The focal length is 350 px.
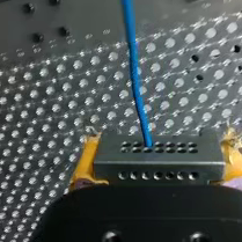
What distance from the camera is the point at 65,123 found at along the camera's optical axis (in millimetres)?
396

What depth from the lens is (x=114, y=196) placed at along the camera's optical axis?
0.086 m

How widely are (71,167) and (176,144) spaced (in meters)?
0.303

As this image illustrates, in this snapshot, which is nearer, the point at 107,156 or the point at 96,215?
the point at 96,215

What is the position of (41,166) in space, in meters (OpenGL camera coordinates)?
(-0.094, -0.054, -0.422)

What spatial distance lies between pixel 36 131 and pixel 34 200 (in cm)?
9.2

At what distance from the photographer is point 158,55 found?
34.5 cm

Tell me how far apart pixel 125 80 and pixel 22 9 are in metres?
0.127

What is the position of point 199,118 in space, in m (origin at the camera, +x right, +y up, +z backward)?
(0.081, 0.002, -0.351)

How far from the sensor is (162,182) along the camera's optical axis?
115 mm

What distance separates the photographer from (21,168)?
430mm

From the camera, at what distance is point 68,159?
40.8 cm

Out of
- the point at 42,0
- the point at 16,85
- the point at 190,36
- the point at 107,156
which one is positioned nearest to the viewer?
the point at 107,156

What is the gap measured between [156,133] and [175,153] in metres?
0.253

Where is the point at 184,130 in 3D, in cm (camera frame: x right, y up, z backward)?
(6.7, -1.0, -35.9)

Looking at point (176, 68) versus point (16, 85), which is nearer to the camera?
point (176, 68)

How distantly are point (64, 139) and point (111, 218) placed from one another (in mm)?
330

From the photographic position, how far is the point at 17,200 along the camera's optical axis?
0.446 meters

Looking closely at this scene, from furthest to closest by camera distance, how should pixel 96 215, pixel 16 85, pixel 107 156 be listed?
1. pixel 16 85
2. pixel 107 156
3. pixel 96 215

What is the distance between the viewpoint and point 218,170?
111 mm

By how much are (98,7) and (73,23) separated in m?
0.032

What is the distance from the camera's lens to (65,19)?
362 mm

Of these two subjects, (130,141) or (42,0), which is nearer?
(130,141)
